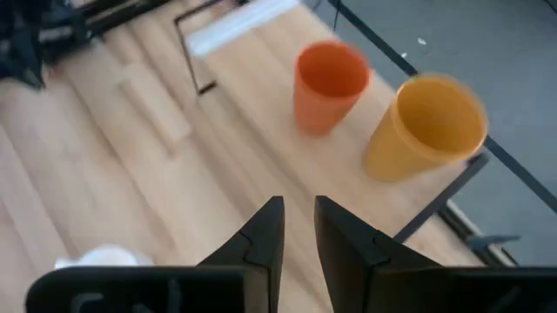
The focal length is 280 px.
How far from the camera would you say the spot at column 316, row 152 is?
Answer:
about 37 centimeters
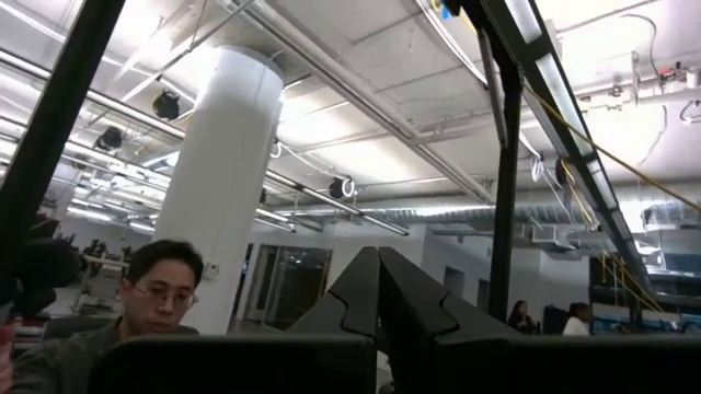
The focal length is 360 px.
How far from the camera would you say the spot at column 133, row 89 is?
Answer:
about 365 centimeters
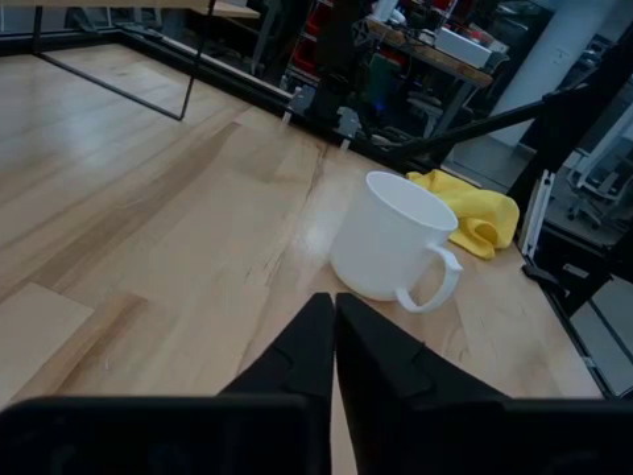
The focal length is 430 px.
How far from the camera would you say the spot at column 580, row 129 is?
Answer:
about 68 centimeters
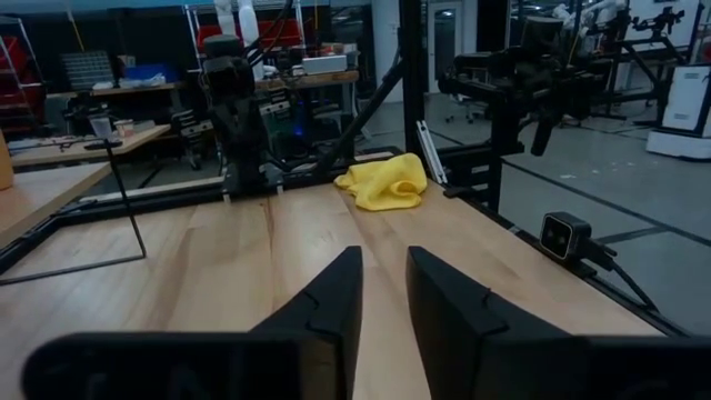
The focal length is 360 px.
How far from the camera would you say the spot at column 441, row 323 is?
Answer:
about 8 centimeters
